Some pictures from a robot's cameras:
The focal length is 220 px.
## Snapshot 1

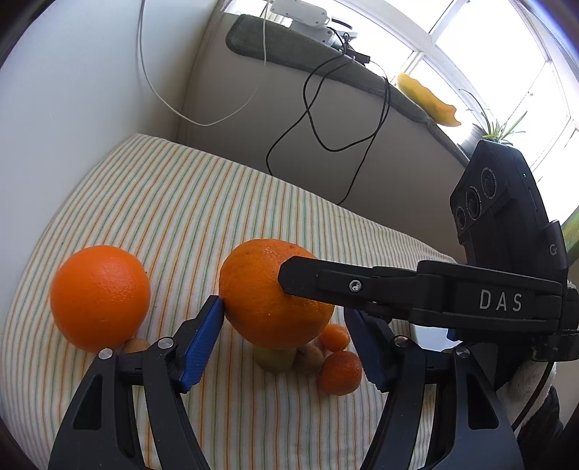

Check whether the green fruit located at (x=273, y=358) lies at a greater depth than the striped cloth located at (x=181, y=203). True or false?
false
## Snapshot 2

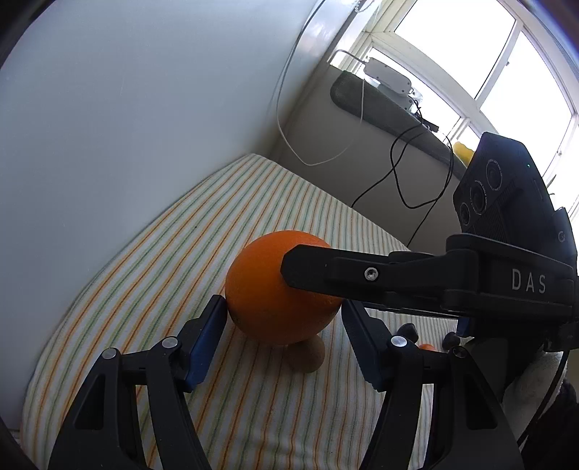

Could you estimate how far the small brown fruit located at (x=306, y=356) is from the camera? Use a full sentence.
Measured from the camera, the small brown fruit located at (x=306, y=356) is 4.9 inches away.
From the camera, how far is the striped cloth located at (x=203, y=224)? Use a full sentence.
Along the camera's viewing axis, the striped cloth located at (x=203, y=224) is 7.1 inches out.
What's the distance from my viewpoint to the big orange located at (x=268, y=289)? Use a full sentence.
The scene depth at the big orange located at (x=268, y=289) is 3.8 inches.
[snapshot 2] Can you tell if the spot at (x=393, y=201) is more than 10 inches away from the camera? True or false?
true
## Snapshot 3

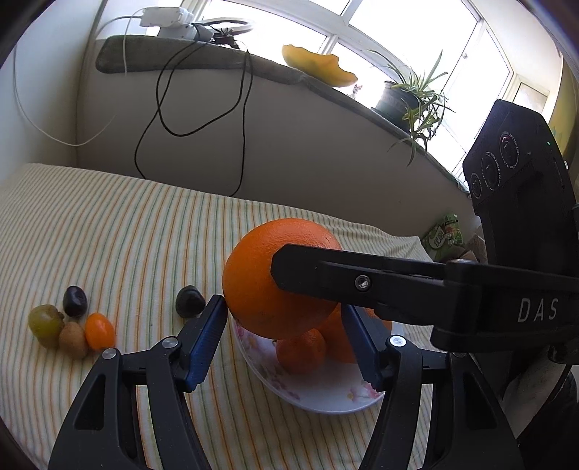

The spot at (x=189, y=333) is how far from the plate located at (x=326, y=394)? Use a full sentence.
distance from the plate located at (x=326, y=394) to the spot at (x=189, y=333) is roughly 4.6 inches
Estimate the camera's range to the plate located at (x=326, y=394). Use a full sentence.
The plate located at (x=326, y=394) sits 5.3 inches from the camera.
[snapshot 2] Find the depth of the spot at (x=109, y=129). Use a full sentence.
The spot at (x=109, y=129) sits 2.7 inches from the camera.
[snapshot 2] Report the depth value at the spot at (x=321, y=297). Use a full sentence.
The distance between the lens and the spot at (x=321, y=297) is 3.9 inches.
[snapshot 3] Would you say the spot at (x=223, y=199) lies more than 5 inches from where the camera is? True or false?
true
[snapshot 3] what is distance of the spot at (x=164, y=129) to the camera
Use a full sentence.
The spot at (x=164, y=129) lies at roughly 14.0 inches from the camera.
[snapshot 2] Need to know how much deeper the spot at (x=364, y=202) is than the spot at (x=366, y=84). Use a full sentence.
How much farther the spot at (x=364, y=202) is than the spot at (x=366, y=84) from the camera: 5.9 inches.
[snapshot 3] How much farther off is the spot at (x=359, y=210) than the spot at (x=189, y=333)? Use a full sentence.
Relative to the camera, the spot at (x=359, y=210) is deeper than the spot at (x=189, y=333) by 21.6 inches.
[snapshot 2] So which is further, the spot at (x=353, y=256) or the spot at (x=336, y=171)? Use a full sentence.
Of the spot at (x=353, y=256) and the spot at (x=336, y=171), the one farther from the camera is the spot at (x=336, y=171).
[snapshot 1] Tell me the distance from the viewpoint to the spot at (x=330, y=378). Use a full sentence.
The estimated depth of the spot at (x=330, y=378) from the camera is 5.6 inches.
